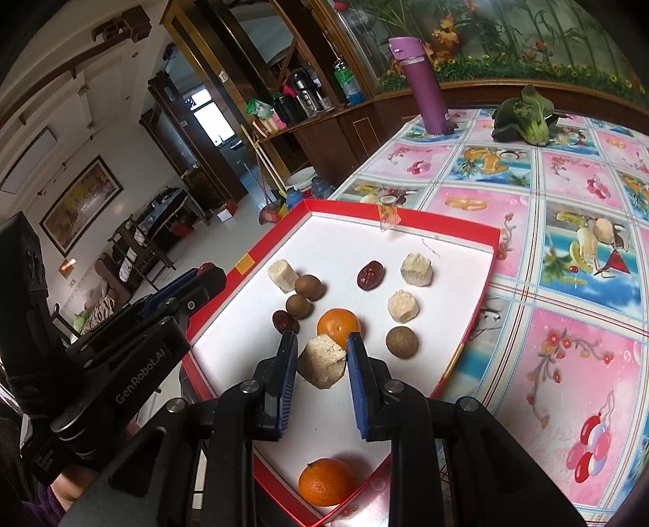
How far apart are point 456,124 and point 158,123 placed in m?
4.856

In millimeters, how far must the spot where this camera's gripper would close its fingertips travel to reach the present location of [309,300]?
113

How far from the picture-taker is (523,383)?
0.111 metres

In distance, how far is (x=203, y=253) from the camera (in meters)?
2.667

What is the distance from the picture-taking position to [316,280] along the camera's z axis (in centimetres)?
23.0

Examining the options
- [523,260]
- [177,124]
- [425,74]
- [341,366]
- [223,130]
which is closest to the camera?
[341,366]

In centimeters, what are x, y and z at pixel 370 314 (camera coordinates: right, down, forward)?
(4.0, 3.3, 20.3)

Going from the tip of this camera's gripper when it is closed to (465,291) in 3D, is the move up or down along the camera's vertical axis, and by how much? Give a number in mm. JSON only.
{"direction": "up", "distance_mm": 23}

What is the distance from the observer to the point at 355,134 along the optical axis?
4.279ft

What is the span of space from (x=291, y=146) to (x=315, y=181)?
0.649m

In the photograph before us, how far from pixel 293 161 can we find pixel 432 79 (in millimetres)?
1839

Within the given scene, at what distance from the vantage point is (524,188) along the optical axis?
0.213 m

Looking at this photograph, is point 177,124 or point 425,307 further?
point 177,124

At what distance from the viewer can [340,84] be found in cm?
112.2

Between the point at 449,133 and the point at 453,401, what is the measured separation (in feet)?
1.543

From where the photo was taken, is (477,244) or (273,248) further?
(273,248)

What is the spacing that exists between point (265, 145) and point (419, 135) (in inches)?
69.10

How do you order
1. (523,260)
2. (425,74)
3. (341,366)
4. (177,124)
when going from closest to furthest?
(341,366)
(523,260)
(425,74)
(177,124)

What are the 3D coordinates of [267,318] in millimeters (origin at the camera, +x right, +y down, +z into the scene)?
(-56, 45, 252)

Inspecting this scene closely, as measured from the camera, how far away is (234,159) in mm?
3793

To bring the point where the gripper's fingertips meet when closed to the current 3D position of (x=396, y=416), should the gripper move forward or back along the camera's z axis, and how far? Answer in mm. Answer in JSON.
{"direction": "back", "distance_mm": 63}

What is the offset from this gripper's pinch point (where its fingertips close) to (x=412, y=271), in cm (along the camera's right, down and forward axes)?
(7.0, -3.8, 5.7)

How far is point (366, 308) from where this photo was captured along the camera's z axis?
20.7 centimetres

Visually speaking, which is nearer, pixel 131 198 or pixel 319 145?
pixel 319 145

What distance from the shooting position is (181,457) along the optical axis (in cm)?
4.7

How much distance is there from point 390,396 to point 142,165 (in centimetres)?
521.2

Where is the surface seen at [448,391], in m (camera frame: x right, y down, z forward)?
(0.083, 0.078, 0.137)
